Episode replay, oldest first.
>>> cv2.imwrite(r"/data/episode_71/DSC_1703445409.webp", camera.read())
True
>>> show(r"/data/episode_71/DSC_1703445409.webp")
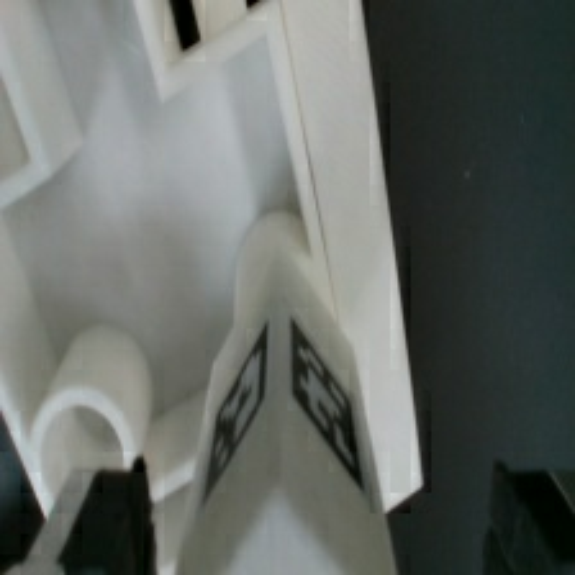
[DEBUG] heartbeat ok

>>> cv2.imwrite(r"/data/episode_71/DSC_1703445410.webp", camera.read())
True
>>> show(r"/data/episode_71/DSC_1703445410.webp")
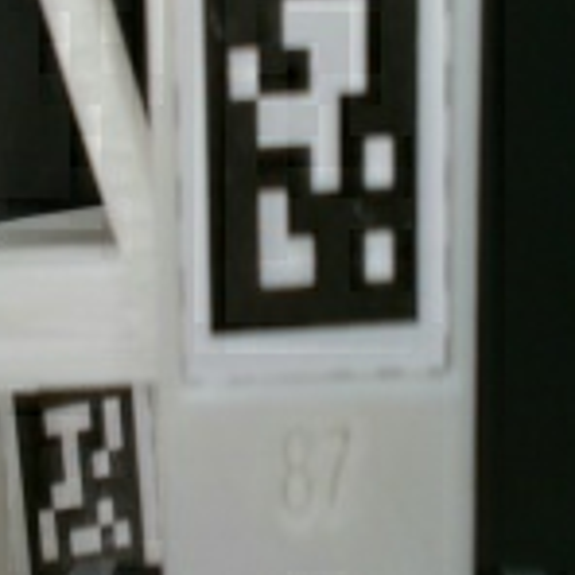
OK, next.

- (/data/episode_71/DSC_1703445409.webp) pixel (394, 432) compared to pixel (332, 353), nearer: pixel (332, 353)
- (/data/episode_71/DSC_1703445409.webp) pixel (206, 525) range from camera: 7.7 centimetres
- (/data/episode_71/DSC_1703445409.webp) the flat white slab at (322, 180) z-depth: 11.9 centimetres
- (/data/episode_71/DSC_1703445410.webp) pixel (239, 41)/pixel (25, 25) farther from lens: pixel (25, 25)
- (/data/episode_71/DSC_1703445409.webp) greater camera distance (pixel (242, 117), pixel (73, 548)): pixel (242, 117)
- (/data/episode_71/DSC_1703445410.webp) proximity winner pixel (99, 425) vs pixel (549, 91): pixel (99, 425)
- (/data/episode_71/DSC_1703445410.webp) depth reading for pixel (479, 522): 22.0 centimetres
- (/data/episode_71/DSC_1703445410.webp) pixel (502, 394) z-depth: 21.5 centimetres
